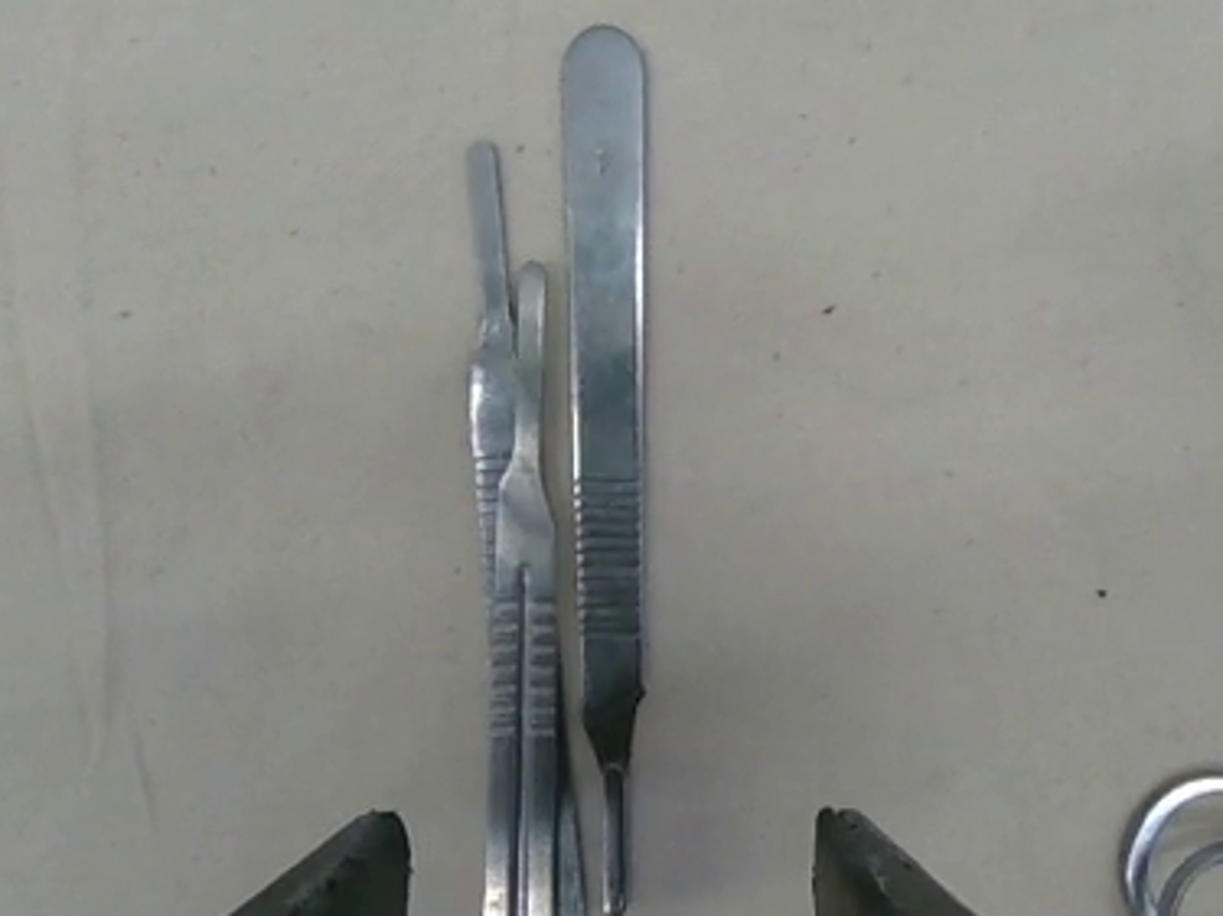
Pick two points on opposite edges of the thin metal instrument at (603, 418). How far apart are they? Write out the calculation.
Actual span ≈ 10.3 cm
Edges: (603, 27), (603, 770)
Span in pixels = 770 - 27 = 743 px
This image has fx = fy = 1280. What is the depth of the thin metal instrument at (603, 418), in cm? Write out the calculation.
Distance = focal length × actual span / span in pixels = 1280 × 10.3 / 743 = 17.7 cm
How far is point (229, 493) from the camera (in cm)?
18.0
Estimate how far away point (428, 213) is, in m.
0.17
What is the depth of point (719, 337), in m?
0.18
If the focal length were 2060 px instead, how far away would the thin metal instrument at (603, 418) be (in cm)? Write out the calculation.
Distance = focal length × actual span / span in pixels = 2060 × 10.3 / 743 = 28.6 cm
